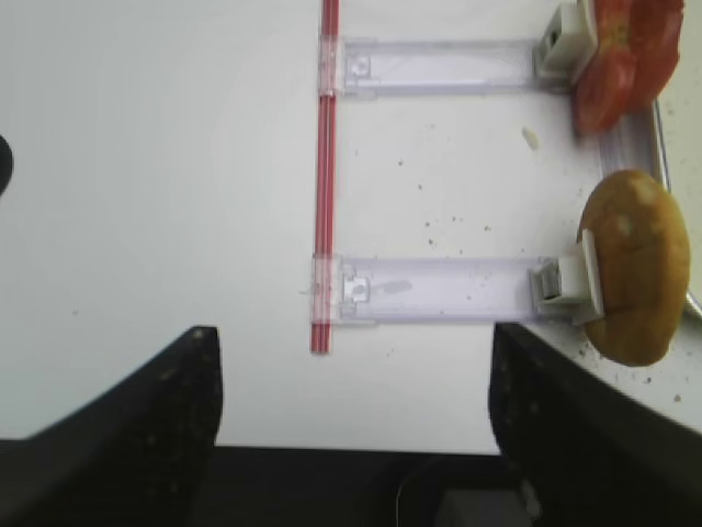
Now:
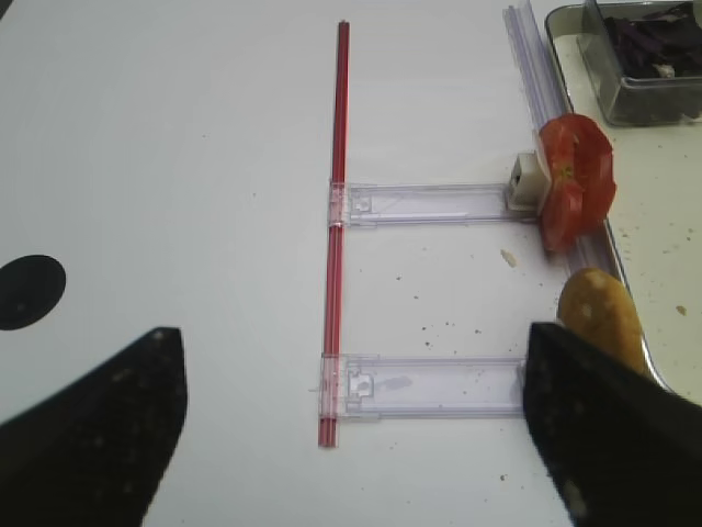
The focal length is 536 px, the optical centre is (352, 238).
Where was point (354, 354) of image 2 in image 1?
[349, 254]
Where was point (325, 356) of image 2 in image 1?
[316, 257]
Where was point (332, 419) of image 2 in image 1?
[326, 325]
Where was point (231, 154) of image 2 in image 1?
out of view
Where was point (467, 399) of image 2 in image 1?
[472, 303]
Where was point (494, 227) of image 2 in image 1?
[516, 99]
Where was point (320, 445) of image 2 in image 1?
[313, 351]
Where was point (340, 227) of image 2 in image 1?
[332, 97]
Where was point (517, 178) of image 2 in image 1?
[553, 36]
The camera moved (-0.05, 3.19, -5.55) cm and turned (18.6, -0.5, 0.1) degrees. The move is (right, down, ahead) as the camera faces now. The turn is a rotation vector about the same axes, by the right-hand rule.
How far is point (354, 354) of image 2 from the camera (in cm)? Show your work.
In image 1: (349, 254)
Lens distortion: small
With the camera's turn undone = (349, 254) rotated by (-18.6, 0.5, -0.1) degrees = (354, 436)
Disparity in y = 436 - 354 = 82 px
Pixels from centre = 436 - 238 = 198 px
Depth = (focal length * move down - pixels from centre * move ahead) / disparity = (536 * 3.19 - 198 * (-5.55)) / 82 = (1709.84 - (-1098.9)) / 82 = 2808.74 / 82 = 34.3 cm
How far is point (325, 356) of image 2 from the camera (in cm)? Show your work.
In image 1: (316, 257)
Lens distortion: small
With the camera's turn undone = (316, 257) rotated by (-18.6, 0.5, -0.1) degrees = (319, 440)
Disparity in y = 440 - 356 = 84 px
Pixels from centre = 440 - 238 = 202 px
Depth = (focal length * move down - pixels from centre * move ahead) / disparity = (536 * 3.19 - 202 * (-5.55)) / 84 = (1709.84 - (-1121.1)) / 84 = 2830.94 / 84 = 33.7 cm
